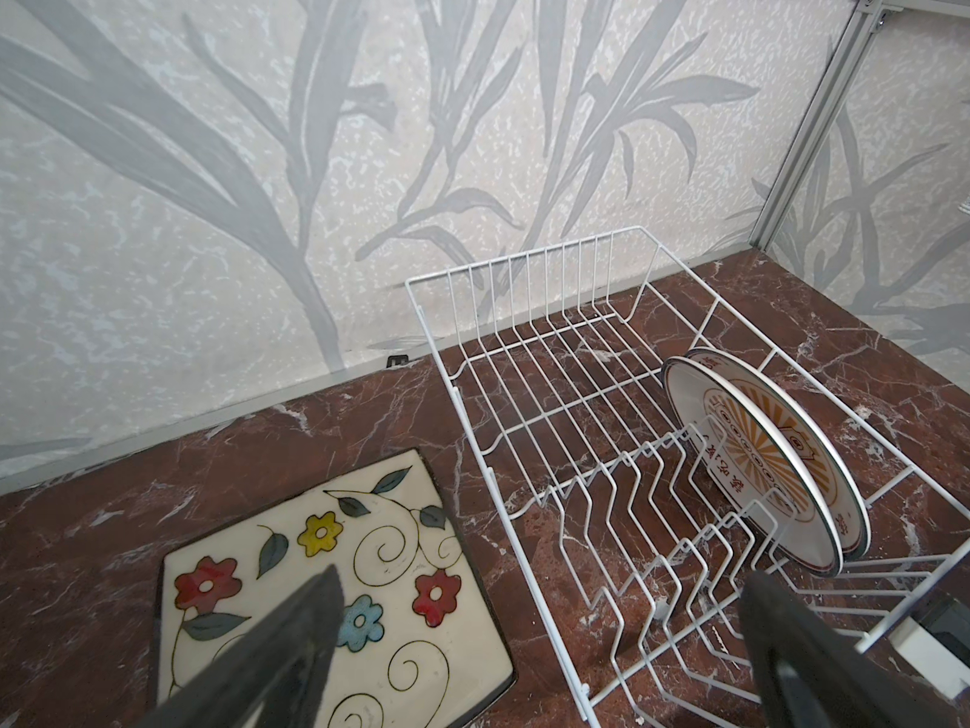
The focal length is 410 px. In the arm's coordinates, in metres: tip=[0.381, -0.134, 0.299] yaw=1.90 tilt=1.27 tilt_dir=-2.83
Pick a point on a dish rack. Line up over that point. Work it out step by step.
Dish rack: at (526, 378)
Going straight down, the gripper lands: below the image
Error right in the image ~ 0.011 m
Error up in the image ~ 0.335 m
Image right, in the arm's axes = (cos(yaw), sin(yaw)) = (cos(1.90), sin(1.90)) = (-0.323, 0.946)
Image up, in the arm's axes = (-sin(yaw), cos(yaw)) = (-0.946, -0.323)
Move = error right * image right + error up * image up = 0.011 * (-0.323, 0.946) + 0.335 * (-0.946, -0.323) = (-0.320, -0.098) m
New position = tip + move = (0.381, -0.134) + (-0.320, -0.098) = (0.061, -0.232) m
Length of the move = sqrt((-0.320)**2 + (-0.098)**2) = 0.335 m
Lined up before the move (within 0.02 m)? 0.335 >= 0.02, so no
